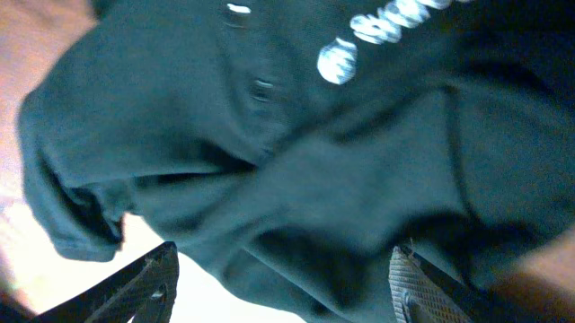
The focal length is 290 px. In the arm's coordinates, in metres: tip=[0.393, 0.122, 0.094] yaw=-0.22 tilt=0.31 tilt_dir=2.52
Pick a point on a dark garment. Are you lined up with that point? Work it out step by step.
Dark garment: pixel (296, 179)
Going straight down, the gripper lands at: (328, 170)
Gap right in the picture: about -0.021 m
Gap up in the picture: about -0.009 m
Picture right, in the arm's axes = (cos(yaw), sin(yaw)) = (cos(-0.22), sin(-0.22)) = (0.976, -0.218)
Picture up, in the arm's axes = (-sin(yaw), cos(yaw)) = (0.218, 0.976)
Move = gap right * picture right + gap up * picture up = -0.021 * (0.976, -0.218) + (-0.009) * (0.218, 0.976) = (-0.022, -0.004) m
Target = tip + move = (0.393, 0.122) + (-0.022, -0.004) = (0.371, 0.118) m
Distance to move = sqrt((-0.022)^2 + (-0.004)^2) = 0.022 m
Lined up (within 0.02 m)? 0.022 >= 0.02, so no
